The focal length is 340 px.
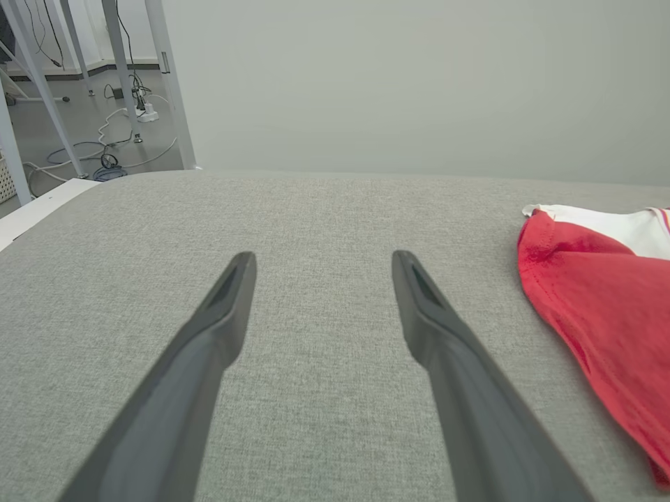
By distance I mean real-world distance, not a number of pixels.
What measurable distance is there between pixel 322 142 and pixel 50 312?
0.513 meters

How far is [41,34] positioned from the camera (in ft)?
6.102

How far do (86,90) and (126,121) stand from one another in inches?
33.41

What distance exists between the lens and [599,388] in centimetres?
18.4

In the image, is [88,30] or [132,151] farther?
[88,30]

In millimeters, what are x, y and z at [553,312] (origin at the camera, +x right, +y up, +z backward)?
(135, -38, -221)

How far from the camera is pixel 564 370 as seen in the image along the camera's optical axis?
0.658 ft

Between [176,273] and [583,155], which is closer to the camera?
[176,273]

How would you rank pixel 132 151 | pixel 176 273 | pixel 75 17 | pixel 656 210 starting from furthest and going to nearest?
pixel 75 17, pixel 132 151, pixel 656 210, pixel 176 273

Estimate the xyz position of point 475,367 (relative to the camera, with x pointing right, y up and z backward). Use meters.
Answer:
(0.027, -0.023, -0.068)

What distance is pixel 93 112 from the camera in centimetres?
174.1

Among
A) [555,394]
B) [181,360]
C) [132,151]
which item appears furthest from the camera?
[132,151]

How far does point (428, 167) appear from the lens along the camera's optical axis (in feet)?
2.158

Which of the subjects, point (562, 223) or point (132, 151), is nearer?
point (562, 223)

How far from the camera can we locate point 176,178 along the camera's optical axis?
0.401 meters

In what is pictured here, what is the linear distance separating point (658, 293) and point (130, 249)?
366 mm

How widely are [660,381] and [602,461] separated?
50 mm

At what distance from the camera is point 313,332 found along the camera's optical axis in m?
0.214

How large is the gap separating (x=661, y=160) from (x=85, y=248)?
0.898m

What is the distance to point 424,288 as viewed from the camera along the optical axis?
0.089 metres

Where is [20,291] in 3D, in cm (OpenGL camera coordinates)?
(-24.2, -3.2, -23.9)

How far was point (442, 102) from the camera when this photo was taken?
0.582 meters

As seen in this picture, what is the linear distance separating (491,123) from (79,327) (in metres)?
0.650
